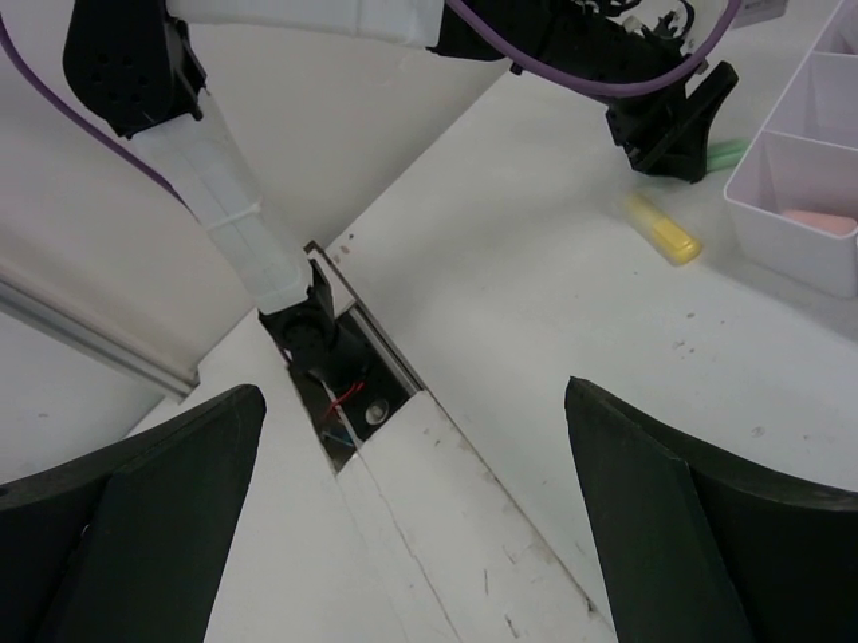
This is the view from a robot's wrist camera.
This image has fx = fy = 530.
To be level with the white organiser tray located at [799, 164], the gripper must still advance 24 centimeters.
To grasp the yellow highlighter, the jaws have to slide right.
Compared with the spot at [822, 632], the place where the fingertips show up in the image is higher.
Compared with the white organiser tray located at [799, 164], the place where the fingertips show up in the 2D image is lower.
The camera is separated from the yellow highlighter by 45 centimeters.
